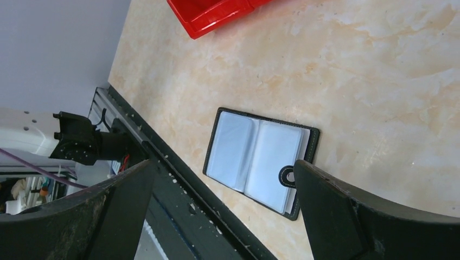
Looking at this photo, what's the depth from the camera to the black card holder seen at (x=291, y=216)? 10.0 inches, roughly.
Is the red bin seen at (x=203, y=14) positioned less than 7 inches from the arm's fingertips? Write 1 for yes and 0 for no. 0
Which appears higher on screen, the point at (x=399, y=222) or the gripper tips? In the picture, the gripper tips appear higher than the point at (x=399, y=222).
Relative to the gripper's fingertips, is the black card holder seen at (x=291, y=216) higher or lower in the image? In the image, the black card holder seen at (x=291, y=216) appears lower than the gripper's fingertips.
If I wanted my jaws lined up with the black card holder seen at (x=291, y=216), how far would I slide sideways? Looks like 2.8 inches to the right.
